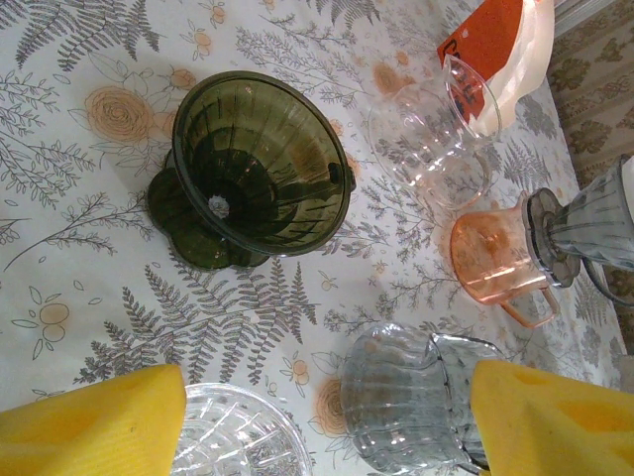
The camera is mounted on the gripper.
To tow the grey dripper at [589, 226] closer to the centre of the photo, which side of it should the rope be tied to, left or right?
left

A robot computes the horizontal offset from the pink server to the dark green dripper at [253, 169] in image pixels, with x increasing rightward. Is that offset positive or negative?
negative

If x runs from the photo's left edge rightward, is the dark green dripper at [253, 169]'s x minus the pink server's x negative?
yes

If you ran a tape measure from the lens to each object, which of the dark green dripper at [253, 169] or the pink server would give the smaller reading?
the dark green dripper

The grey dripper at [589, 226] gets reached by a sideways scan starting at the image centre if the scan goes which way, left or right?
right

